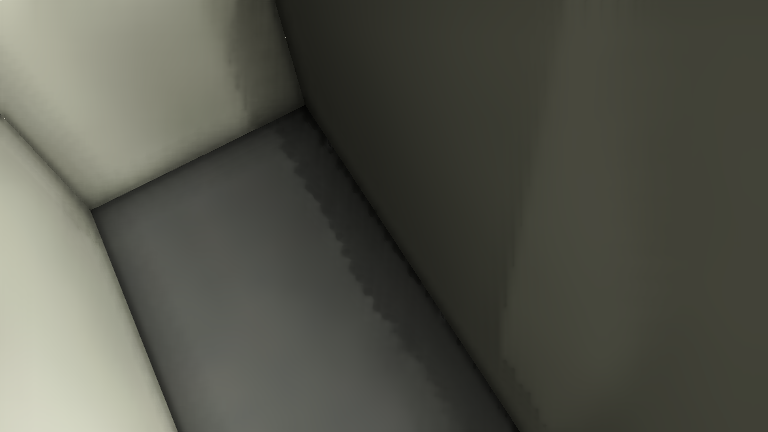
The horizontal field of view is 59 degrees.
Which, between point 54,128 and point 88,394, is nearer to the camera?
point 88,394

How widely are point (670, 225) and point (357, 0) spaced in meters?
0.233

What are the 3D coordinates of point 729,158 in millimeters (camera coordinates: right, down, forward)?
(84, -14, 165)

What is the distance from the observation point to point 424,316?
1.932 feet

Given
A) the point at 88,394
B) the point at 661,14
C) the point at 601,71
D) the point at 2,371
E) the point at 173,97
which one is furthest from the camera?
the point at 173,97

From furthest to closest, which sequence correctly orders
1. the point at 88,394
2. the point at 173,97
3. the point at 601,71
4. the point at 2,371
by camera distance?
the point at 173,97
the point at 88,394
the point at 2,371
the point at 601,71

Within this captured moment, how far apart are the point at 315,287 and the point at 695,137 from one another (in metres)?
0.468

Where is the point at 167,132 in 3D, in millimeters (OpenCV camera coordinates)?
(-206, -79, 644)

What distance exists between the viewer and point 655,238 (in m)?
0.213

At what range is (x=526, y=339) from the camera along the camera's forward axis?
396 millimetres

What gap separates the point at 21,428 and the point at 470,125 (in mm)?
244

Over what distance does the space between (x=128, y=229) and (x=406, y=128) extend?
1.203 feet

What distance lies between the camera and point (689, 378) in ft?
0.781

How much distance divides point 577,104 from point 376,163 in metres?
0.325

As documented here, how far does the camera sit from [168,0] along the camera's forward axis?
1.755ft

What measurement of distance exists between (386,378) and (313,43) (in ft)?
0.915

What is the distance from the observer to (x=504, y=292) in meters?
0.390

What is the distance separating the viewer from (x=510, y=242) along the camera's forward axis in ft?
1.112

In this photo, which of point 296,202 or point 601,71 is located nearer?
point 601,71

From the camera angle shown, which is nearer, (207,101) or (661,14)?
(661,14)

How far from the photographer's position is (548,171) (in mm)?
260

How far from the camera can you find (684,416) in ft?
0.841

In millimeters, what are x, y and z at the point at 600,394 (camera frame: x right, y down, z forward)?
(105, 86, 328)
